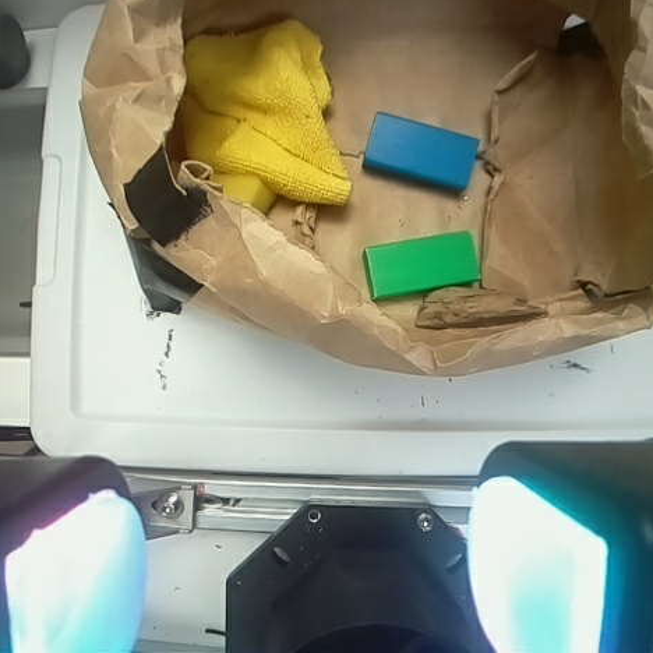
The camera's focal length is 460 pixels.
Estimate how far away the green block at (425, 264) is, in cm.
25.9
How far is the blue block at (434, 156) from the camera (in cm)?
25.8
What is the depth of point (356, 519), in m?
0.249
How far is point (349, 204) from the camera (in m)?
0.270
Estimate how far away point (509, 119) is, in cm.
25.9
